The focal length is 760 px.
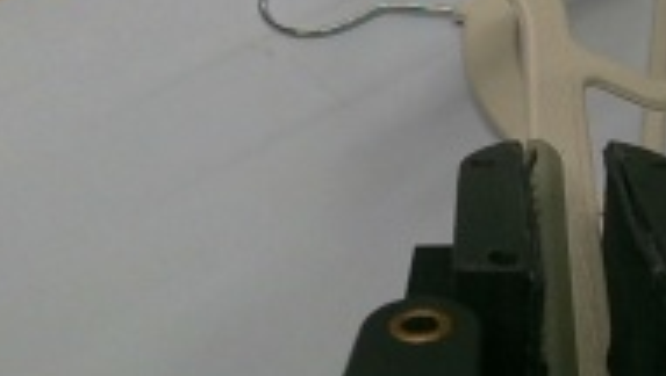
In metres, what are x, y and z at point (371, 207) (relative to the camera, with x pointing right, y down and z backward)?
(0.012, 0.006, -0.228)

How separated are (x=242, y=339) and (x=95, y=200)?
7.4 cm

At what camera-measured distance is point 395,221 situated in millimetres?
223

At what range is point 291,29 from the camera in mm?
280

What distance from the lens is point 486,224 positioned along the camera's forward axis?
83 mm

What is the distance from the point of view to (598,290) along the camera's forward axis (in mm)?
89

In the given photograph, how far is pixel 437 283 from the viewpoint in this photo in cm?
8.6

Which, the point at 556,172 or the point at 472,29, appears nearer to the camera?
the point at 556,172

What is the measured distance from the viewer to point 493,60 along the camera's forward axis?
9.83 inches

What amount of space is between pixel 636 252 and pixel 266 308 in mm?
150

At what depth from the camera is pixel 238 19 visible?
0.292 metres

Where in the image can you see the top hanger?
(545, 8)

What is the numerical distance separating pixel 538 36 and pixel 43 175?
19.6cm

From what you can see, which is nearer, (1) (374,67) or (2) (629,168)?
(2) (629,168)

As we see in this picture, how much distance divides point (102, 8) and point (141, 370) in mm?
158

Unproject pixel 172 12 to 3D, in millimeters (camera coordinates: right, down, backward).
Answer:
(-59, -67, -303)

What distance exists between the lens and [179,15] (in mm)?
301

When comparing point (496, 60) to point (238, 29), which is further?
point (238, 29)
